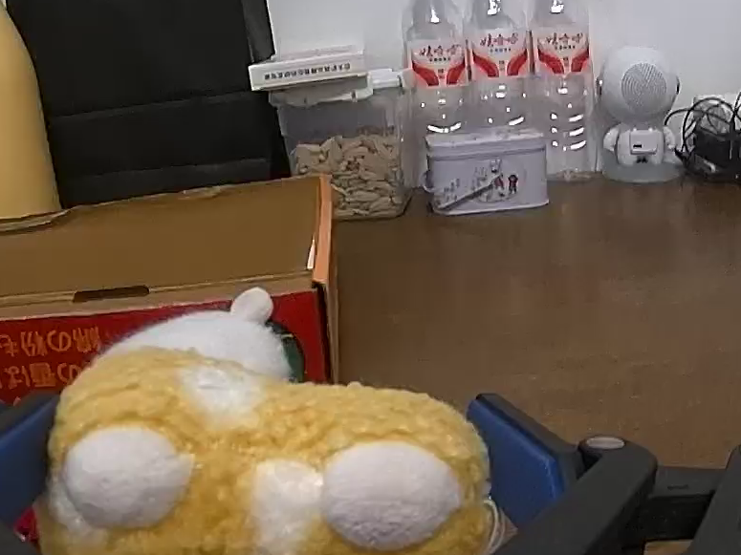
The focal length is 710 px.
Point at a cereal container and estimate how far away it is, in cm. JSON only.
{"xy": [342, 133], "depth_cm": 61.5}
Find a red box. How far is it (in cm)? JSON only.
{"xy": [66, 284], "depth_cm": 51.2}
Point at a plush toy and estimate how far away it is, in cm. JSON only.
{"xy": [199, 473], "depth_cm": 10.3}
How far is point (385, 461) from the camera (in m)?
0.100
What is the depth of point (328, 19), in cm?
71.0
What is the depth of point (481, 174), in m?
0.588
